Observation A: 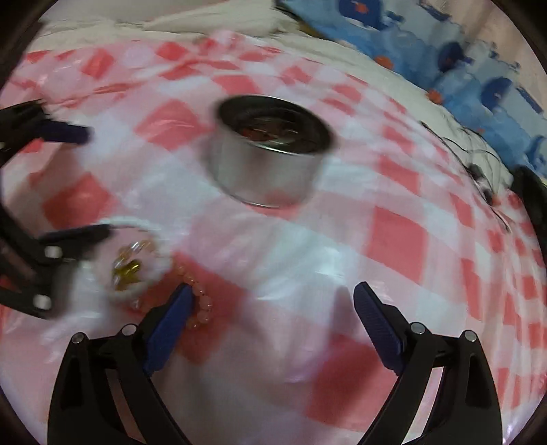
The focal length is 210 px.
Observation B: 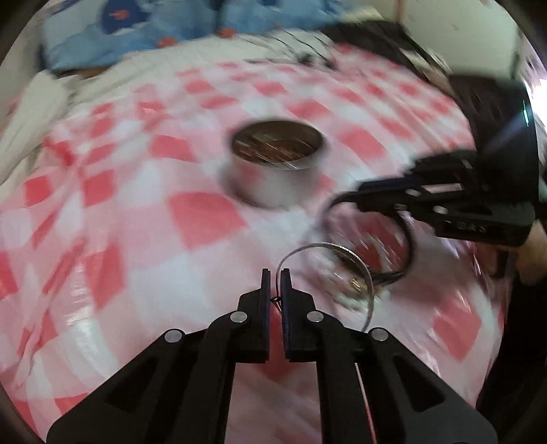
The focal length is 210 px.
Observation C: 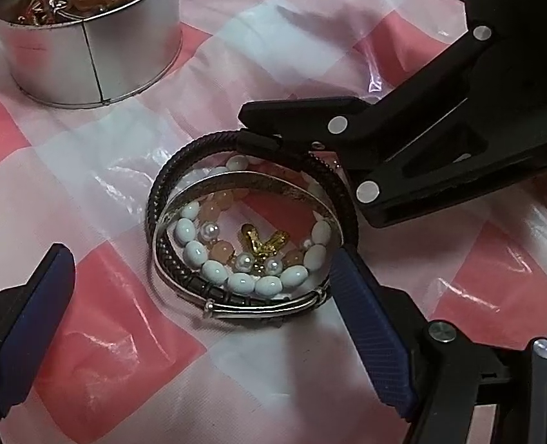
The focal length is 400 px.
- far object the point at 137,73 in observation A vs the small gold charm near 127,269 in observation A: The point at 137,73 in observation A.
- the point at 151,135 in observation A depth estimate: 146 mm.
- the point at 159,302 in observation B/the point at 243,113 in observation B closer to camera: The point at 159,302 in observation B.
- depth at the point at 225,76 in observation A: 204 mm.
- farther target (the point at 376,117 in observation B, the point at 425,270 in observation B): The point at 376,117 in observation B.
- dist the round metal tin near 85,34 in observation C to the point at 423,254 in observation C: 162 mm.
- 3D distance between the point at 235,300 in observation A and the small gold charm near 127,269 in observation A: 65 mm.
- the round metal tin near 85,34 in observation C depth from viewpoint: 132 mm.
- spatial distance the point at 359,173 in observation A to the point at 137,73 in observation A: 322 mm.
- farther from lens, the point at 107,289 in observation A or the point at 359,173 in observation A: The point at 359,173 in observation A.
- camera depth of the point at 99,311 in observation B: 116 mm.
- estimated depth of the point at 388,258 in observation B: 167 mm.
